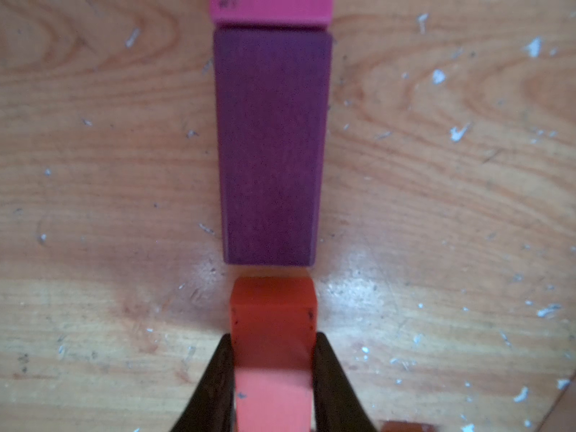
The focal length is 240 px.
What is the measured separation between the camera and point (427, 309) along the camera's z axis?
10.1 centimetres

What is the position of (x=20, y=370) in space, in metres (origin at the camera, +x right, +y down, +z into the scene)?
(-0.121, 0.066, 0.105)

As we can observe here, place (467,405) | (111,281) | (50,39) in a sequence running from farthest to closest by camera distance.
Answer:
1. (467,405)
2. (111,281)
3. (50,39)

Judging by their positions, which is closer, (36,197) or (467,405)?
(36,197)

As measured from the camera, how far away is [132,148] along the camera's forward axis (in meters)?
0.077

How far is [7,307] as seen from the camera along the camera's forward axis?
0.309 ft

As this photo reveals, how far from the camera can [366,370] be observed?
0.361 ft

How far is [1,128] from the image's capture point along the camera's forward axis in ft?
0.238

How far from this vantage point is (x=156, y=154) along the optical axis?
77 mm

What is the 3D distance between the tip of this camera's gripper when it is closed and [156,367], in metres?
0.057

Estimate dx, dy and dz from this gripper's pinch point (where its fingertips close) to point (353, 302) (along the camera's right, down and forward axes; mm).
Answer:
(31, -16, 2)

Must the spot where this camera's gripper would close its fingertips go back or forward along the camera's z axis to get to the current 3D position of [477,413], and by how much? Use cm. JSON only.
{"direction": "forward", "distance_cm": 2.5}

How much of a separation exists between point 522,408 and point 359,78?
15.9cm

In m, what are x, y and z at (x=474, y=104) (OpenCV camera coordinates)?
(0.058, -0.033, 0.077)

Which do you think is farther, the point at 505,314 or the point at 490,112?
the point at 505,314

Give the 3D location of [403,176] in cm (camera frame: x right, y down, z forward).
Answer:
(3.9, -1.2, 8.4)

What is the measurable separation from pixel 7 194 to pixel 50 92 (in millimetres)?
39

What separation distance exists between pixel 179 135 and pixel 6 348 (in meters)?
0.121

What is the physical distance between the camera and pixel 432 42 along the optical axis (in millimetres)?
71

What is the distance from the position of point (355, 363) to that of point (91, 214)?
4.70 inches

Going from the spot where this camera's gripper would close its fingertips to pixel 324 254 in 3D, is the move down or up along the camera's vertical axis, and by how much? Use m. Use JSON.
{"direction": "up", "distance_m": 0.034}

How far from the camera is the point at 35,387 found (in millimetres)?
108

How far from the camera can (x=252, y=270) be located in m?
0.093

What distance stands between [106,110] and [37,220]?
0.048m

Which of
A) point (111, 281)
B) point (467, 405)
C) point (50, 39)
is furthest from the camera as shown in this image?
point (467, 405)
